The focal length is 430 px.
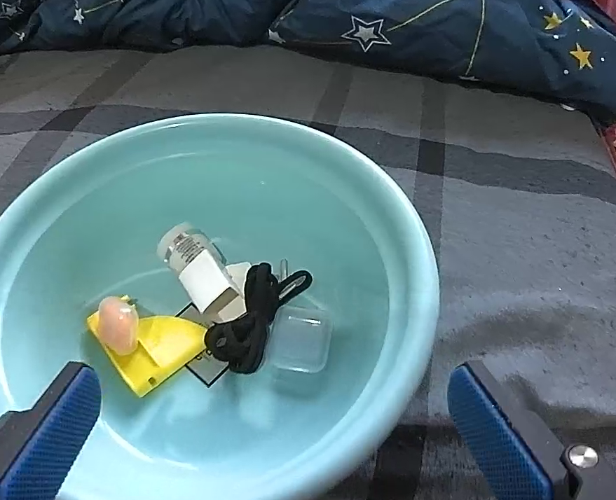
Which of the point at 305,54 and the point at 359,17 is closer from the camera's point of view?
the point at 359,17

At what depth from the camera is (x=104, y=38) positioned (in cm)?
54.3

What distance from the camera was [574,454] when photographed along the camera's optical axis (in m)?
0.068

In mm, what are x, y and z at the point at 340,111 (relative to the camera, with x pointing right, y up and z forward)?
(37, 151, 456)

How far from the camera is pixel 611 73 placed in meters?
0.418

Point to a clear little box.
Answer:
[303, 342]

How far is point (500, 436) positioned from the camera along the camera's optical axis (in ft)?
0.273

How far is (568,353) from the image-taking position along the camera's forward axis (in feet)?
0.876

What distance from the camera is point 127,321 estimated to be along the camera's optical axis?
257 millimetres

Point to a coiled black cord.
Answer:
(250, 324)

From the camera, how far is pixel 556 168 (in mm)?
397

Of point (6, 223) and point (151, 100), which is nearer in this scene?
point (6, 223)

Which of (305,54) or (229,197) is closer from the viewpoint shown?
(229,197)

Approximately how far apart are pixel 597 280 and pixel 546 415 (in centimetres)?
13.4

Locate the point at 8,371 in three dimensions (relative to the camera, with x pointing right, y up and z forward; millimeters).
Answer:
(-165, -69, 190)

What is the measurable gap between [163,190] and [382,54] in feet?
1.084

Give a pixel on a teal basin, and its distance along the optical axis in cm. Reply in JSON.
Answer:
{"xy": [215, 149], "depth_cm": 30.2}

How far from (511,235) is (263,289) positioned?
220 millimetres

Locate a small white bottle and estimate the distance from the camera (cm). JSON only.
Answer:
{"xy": [187, 251], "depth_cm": 29.7}

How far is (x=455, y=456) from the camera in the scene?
0.230m

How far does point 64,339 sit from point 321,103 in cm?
35.6
